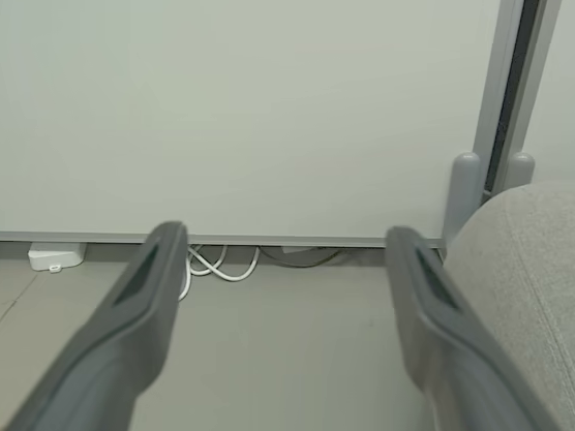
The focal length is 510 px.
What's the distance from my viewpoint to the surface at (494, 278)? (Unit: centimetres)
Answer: 41.5 centimetres
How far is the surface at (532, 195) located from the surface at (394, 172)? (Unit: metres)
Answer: 0.323 metres
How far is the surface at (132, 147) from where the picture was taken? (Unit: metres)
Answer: 0.793 metres
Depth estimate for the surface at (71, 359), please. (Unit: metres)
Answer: 0.075 metres
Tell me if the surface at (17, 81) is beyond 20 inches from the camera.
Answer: yes
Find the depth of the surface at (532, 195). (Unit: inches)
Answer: 18.7 inches
